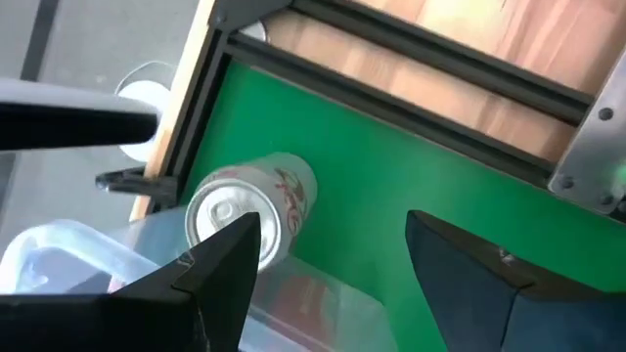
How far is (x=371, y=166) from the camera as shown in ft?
0.908

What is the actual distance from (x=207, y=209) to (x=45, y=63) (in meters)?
1.531

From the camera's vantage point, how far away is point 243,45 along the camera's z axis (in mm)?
259

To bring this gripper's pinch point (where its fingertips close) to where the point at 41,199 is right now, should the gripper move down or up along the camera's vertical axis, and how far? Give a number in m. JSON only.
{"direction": "down", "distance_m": 0.084}

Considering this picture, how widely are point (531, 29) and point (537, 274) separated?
0.251 m

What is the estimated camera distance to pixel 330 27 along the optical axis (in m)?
0.263

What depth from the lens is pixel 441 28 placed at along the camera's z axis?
0.824 ft

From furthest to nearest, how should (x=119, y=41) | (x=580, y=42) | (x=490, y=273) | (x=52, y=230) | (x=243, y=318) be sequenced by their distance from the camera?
(x=119, y=41), (x=580, y=42), (x=52, y=230), (x=243, y=318), (x=490, y=273)

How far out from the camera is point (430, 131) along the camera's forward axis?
250 mm

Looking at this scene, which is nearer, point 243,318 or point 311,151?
point 243,318

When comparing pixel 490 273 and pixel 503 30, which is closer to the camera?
pixel 490 273

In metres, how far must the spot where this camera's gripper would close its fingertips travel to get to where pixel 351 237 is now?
0.185

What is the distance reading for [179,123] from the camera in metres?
0.276

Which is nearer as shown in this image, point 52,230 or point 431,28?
point 52,230

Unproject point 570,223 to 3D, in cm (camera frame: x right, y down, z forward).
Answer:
(21.7, 4.0, 26.2)

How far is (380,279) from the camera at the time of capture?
29.0 cm

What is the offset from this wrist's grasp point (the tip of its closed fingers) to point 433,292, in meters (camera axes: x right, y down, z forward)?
(0.024, 0.014, -0.021)

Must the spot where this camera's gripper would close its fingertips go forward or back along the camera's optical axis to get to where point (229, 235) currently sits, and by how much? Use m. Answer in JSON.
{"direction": "back", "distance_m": 0.024}

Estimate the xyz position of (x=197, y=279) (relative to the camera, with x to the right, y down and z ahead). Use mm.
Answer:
(-23, 20, 62)

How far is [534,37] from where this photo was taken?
23.9cm

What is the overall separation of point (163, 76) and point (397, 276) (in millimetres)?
1169

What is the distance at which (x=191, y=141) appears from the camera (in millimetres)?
277

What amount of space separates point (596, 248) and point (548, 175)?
8.5 cm

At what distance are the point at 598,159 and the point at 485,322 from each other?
0.793 feet

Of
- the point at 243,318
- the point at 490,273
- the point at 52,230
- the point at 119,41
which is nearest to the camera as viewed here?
the point at 490,273

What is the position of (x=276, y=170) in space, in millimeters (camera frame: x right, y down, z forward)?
(-22, -3, 197)

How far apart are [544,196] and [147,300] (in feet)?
1.011
